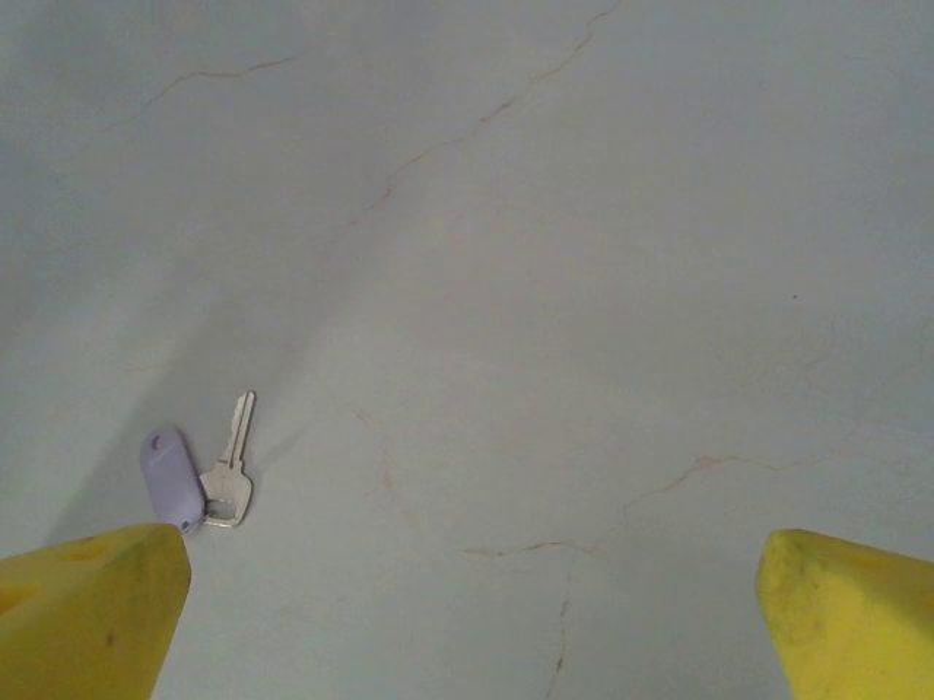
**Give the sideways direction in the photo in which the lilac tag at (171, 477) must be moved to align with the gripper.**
Right.

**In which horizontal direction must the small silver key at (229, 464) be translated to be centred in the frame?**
Right.

